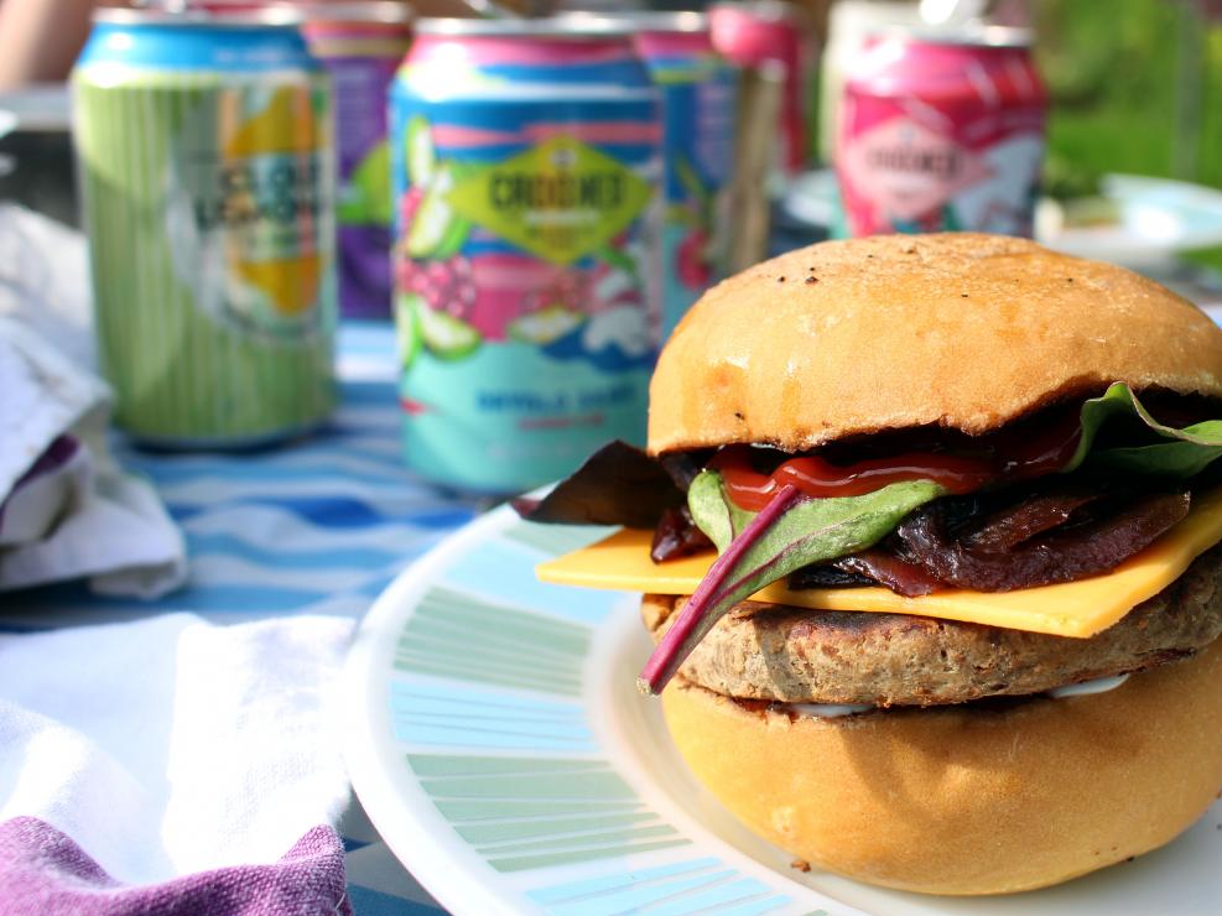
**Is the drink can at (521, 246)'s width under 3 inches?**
yes

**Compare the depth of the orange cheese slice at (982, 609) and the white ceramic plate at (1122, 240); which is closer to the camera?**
the orange cheese slice

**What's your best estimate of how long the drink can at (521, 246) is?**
4.5 inches

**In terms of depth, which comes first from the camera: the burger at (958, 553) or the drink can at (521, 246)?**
the burger

